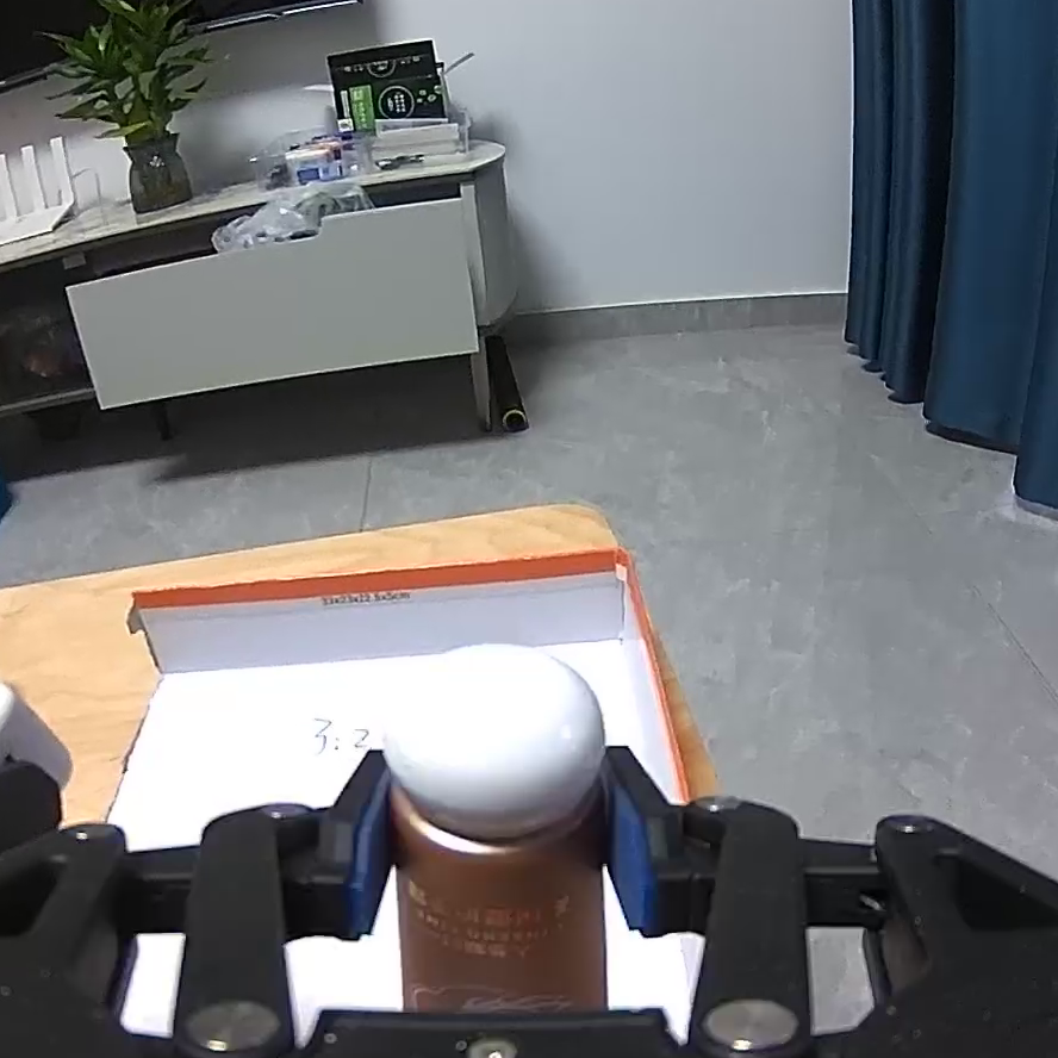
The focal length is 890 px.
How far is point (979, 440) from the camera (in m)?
1.318
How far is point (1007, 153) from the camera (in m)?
1.040
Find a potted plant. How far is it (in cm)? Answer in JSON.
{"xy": [142, 78], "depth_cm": 119.2}
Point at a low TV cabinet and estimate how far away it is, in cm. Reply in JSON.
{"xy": [273, 304], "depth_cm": 122.1}
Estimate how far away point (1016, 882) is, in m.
0.072
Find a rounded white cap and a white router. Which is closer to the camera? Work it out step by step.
Rounded white cap: pixel (496, 745), depth ~ 10.6 cm
White router: pixel (18, 228), depth ~ 141.8 cm
Comparison: 10.6 < 141.8
Answer: rounded white cap
